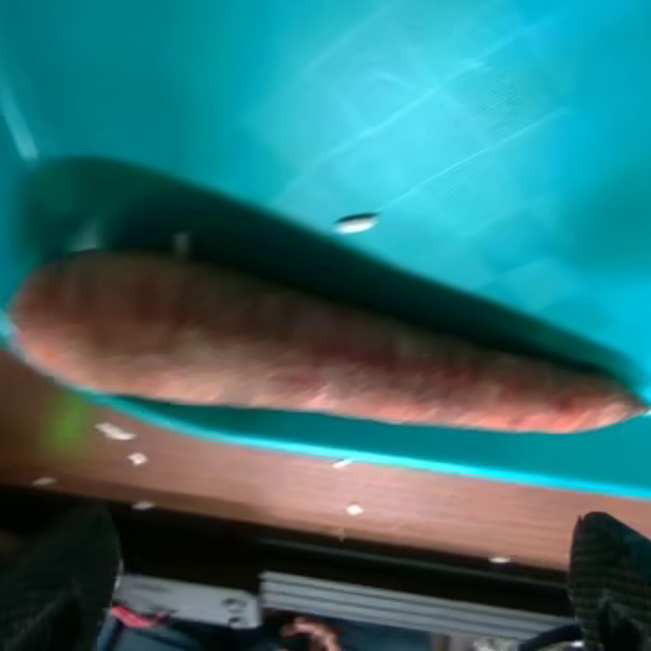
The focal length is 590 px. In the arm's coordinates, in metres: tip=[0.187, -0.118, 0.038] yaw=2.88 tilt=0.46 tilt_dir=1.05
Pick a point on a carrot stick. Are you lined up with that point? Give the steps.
Carrot stick: pixel (306, 353)
Where the gripper would land: (360, 398)
Error right in the image ≈ -0.011 m
Error up in the image ≈ 0.009 m
Image right, in the arm's axes = (cos(yaw), sin(yaw)) = (cos(2.88), sin(2.88)) = (-0.966, 0.259)
Image up, in the arm's axes = (-sin(yaw), cos(yaw)) = (-0.259, -0.966)
Move = error right * image right + error up * image up = -0.011 * (-0.966, 0.259) + 0.009 * (-0.259, -0.966) = (0.008, -0.012) m
New position = tip + move = (0.187, -0.118) + (0.008, -0.012) = (0.195, -0.130) m
Distance to move = sqrt(0.008^2 + (-0.012)^2) = 0.014 m
Lined up (within 0.02 m)? 0.014 < 0.02, so yes
